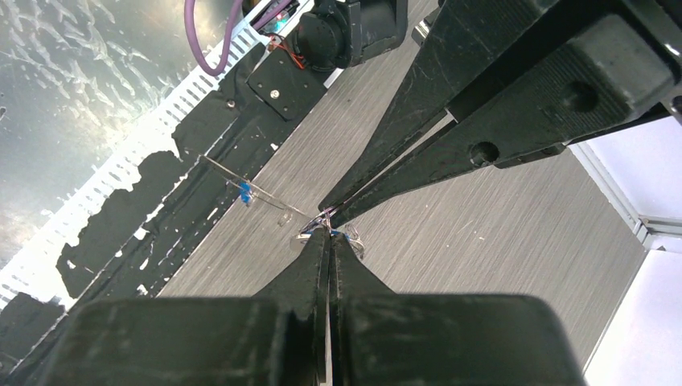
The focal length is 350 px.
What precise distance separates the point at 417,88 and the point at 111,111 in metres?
0.36

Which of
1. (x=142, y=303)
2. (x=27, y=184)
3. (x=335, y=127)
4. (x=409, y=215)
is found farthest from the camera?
(x=409, y=215)

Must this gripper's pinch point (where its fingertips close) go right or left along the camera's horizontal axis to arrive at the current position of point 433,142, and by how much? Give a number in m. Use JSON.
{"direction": "right", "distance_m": 0.035}

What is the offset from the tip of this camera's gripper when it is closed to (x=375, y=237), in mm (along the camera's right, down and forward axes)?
(57, 38, 335)

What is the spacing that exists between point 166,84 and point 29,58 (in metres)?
0.12

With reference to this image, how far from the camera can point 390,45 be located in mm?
347

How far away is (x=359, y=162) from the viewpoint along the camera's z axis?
13.9 cm

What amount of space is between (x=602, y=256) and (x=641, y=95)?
759 millimetres

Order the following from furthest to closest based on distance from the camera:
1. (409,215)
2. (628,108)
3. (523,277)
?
(523,277)
(409,215)
(628,108)

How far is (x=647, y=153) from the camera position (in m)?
0.64

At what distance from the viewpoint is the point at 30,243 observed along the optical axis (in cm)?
34.1

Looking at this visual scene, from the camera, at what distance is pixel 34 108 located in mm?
337

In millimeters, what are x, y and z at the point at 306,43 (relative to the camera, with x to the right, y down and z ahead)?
(-35, -173, 391)

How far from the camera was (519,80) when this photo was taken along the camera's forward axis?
8.8 cm

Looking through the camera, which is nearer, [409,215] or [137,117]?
[137,117]

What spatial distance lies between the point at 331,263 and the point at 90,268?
0.36 metres

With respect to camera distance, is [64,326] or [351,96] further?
[351,96]

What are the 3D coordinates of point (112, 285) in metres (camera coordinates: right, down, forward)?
(-0.241, 0.094, 0.371)

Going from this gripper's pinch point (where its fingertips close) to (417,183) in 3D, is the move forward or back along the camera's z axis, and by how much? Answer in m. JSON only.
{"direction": "back", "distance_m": 0.021}

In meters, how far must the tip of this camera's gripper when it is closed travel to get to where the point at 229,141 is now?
0.30

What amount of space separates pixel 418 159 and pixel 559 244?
2.065 ft

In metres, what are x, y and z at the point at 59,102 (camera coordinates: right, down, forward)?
(-0.278, -0.095, 0.344)

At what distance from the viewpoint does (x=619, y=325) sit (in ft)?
2.25

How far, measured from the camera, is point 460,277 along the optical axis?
0.54m

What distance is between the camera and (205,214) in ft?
1.32

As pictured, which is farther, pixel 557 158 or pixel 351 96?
pixel 557 158

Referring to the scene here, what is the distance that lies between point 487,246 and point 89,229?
1.776ft
